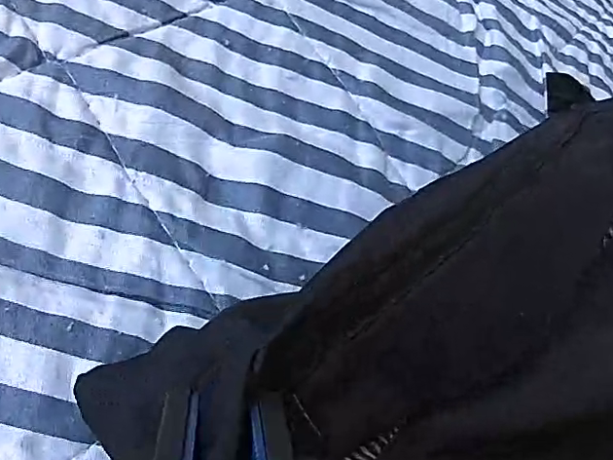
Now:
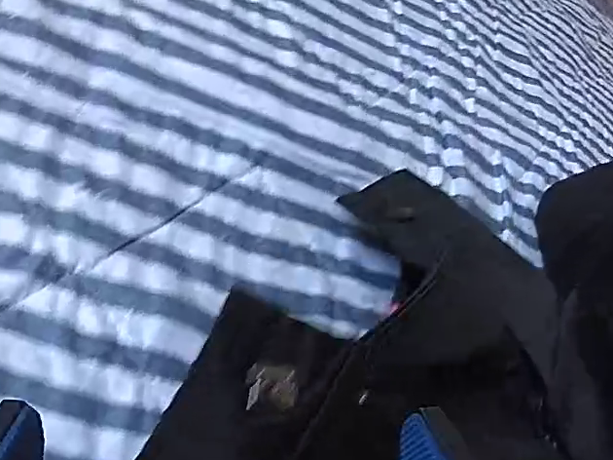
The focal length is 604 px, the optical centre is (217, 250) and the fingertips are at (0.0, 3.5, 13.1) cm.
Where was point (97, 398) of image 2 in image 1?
[71, 187]
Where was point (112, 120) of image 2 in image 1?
out of view
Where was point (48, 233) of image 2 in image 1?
[29, 21]
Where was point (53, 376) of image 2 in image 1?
[20, 159]
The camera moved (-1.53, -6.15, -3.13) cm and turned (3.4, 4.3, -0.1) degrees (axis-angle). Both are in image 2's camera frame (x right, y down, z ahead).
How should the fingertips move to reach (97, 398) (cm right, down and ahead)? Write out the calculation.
In image 1: (71, 187)
Lens distortion: small
Without the rotation = (71, 187) rotated by (-3.4, -4.3, 0.1) degrees = (23, 222)
Disparity in y = 222 - 398 = -176 px
Pixels from centre = 222 - 250 = -28 px
Depth = (focal length × move down - pixels from centre × move ahead) / disparity = (604 × (-6.15) - (-28) × (-3.13)) / (-176) = (-3714.6 - 87.64) / (-176) = -3802.24 / (-176) = 21.6 cm
Right of the camera ≈ -4.4 cm
Down from the camera ≈ 5.5 cm
From the fingertips = (right, down, depth) - fingertips = (-4.4, 5.5, 21.6) - (0.0, 3.5, 13.1) = (-4.4, 2.0, 8.5) cm
Would closing now pinch that exact spot? no
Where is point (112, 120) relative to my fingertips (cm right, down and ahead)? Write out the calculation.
In image 1: out of view, so can't triangulate
Estimated depth ≈ 25.6 cm
Right of the camera ≈ -4.6 cm
Down from the camera ≈ -5.6 cm
From the fingertips = (right, down, depth) - fingertips = (-4.6, -5.6, 25.6) - (0.0, 3.5, 13.1) = (-4.6, -9.1, 12.5) cm
Would closing now pinch that exact spot? no
